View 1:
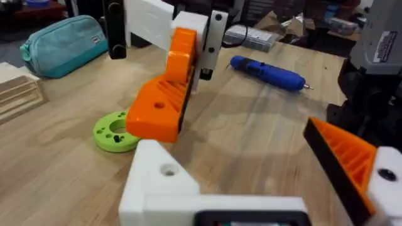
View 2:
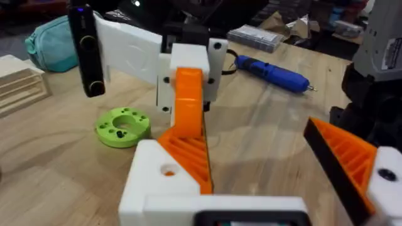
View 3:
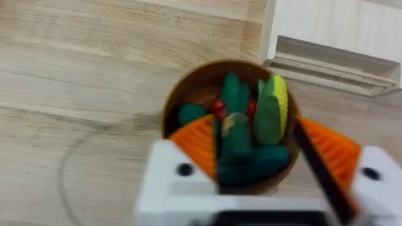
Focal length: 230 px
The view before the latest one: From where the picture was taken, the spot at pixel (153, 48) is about 25.4 centimeters away.
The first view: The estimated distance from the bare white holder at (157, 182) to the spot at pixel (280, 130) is 39.8 centimeters.
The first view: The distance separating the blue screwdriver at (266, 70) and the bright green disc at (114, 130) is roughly 40.3 centimeters.
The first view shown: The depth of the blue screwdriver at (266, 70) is 59.2 centimeters.
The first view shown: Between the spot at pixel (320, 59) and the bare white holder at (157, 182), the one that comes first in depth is the bare white holder at (157, 182).
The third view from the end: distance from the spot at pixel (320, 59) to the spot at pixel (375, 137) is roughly 45.9 centimeters
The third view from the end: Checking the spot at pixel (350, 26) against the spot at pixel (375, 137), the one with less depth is the spot at pixel (375, 137).
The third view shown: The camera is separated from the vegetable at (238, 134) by 21.4 centimeters.
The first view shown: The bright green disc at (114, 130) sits 40.5 centimeters from the camera.
